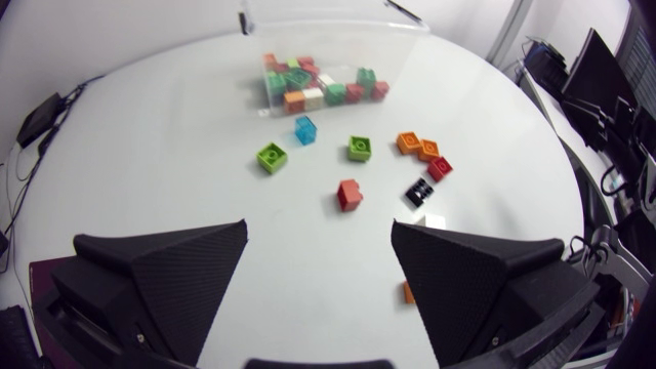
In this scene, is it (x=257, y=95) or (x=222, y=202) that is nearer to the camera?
(x=222, y=202)

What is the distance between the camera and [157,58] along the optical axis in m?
0.488

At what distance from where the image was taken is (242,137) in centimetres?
35.7

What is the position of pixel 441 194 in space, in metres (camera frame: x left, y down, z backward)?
(-0.199, 0.044, -0.337)

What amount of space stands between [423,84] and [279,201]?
1.474 feet

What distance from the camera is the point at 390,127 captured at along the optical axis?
15.92 inches

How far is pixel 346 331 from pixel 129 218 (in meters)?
0.337

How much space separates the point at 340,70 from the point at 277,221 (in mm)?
243

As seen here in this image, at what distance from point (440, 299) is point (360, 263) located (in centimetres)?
22.1

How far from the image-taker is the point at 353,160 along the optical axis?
0.354 metres

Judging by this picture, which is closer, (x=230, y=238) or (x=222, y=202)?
(x=230, y=238)

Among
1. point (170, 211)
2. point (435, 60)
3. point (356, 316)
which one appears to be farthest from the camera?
point (435, 60)

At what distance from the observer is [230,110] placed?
0.389 m

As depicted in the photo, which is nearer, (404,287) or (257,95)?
(404,287)

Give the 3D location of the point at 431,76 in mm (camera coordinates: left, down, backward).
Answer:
(-303, -244, -540)

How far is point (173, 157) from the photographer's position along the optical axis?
0.324 meters

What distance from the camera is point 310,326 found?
0.723ft

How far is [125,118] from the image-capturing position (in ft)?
1.180

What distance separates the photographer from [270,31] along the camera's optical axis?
9.12 inches

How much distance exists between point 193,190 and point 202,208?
35 mm

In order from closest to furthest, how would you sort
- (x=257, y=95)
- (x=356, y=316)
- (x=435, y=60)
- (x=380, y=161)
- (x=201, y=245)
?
1. (x=201, y=245)
2. (x=356, y=316)
3. (x=380, y=161)
4. (x=257, y=95)
5. (x=435, y=60)

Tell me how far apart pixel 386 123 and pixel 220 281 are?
393 millimetres

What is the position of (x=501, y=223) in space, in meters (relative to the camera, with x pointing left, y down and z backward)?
(-0.331, 0.103, -0.314)
